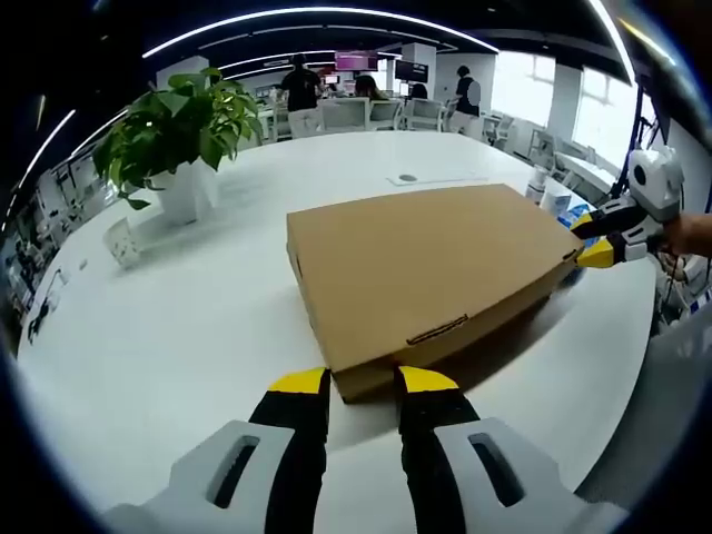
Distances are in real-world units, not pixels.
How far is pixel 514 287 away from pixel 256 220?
0.380 m

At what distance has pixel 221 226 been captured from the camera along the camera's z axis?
36.1cm

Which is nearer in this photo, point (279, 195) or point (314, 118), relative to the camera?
point (279, 195)

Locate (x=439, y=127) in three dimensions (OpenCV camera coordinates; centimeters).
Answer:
(106.8, -194.3, 279.9)

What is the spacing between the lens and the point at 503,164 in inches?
27.06

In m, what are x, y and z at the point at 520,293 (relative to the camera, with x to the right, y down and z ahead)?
(0.107, 0.019, 0.135)

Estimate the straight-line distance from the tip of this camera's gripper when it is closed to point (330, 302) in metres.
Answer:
0.034

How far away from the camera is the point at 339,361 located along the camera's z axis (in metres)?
0.105

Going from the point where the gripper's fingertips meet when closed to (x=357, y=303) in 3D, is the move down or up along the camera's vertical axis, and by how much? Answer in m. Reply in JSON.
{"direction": "up", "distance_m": 0.029}

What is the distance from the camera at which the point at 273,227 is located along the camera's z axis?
1.155 ft

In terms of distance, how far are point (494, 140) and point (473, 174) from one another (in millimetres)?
4483

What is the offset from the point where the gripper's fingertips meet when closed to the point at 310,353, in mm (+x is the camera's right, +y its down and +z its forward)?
(-47, 31, 77)

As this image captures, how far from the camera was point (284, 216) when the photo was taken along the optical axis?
0.378 m

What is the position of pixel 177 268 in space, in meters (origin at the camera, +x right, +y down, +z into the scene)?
(-0.290, 0.006, 0.279)

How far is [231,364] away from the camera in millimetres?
185

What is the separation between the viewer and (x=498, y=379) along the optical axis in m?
0.174

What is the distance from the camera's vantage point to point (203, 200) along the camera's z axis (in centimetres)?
37.2

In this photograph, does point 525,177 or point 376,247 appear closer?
point 376,247

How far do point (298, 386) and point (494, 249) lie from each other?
16.3cm

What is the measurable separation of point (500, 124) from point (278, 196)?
4952 mm

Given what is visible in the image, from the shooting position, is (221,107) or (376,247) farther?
(221,107)

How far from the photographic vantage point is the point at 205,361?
7.17 inches

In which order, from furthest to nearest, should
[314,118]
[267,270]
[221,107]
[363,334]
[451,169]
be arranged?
[314,118]
[451,169]
[221,107]
[267,270]
[363,334]

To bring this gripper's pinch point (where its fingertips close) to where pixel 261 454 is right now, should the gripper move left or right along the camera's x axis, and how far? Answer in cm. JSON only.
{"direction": "left", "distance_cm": 2.6}

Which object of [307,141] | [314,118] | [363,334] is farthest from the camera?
[314,118]

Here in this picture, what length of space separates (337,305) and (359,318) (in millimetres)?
15

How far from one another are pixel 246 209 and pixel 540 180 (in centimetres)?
54.0
